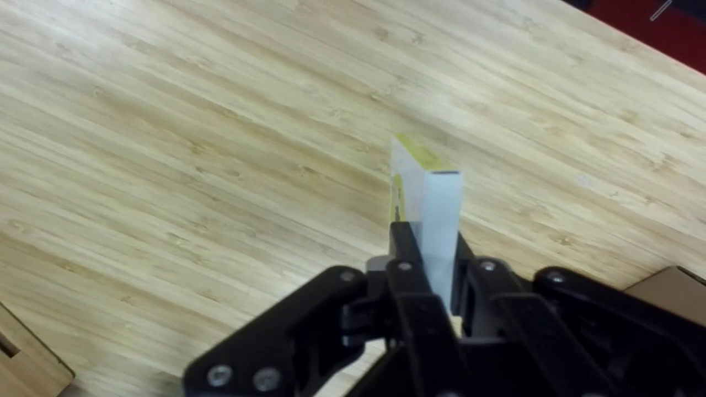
Please determine how far apart the point at (544, 341) and the point at (205, 124) are. I need it in m. 0.245
From this vantage point, how far off is the point at (640, 238) (m)? 0.282
Of the box at pixel (441, 207) and the point at (544, 341), which lies nearer to the camera? point at (544, 341)
the depth at the point at (205, 124) (m)? 0.271
I need to know which of the point at (261, 352) and the point at (112, 148) is farther from the camera. point at (112, 148)
Estimate how far the box at pixel (441, 207) lies from the point at (640, 238) in the physical scene. I need it in m. 0.225
How far is the point at (112, 148) located from the point at (261, 352) (m)? 0.248
